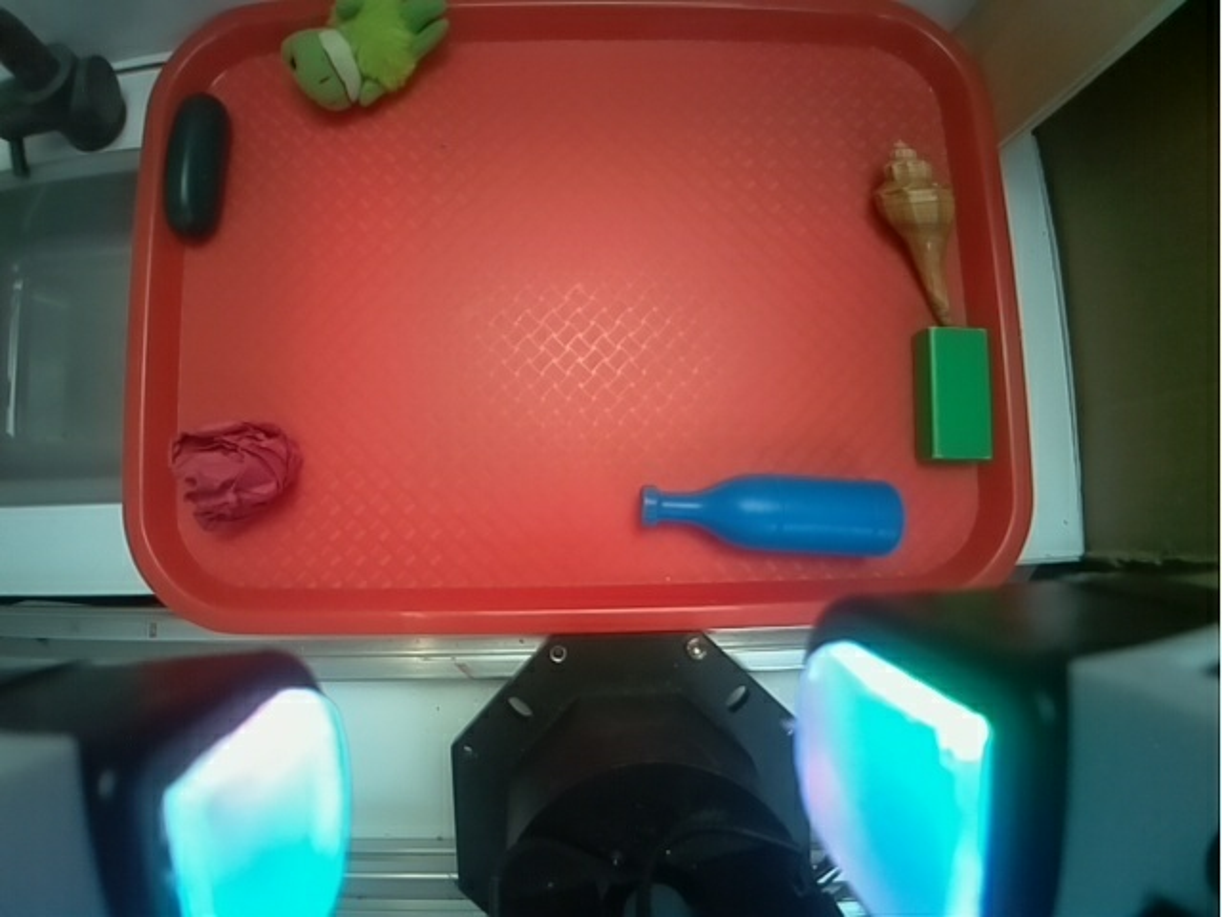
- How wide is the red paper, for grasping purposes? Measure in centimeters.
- about 4.7 cm
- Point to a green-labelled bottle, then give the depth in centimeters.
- green-labelled bottle not visible
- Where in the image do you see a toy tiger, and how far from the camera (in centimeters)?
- not in frame
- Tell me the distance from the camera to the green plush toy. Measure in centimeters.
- about 28.2 cm
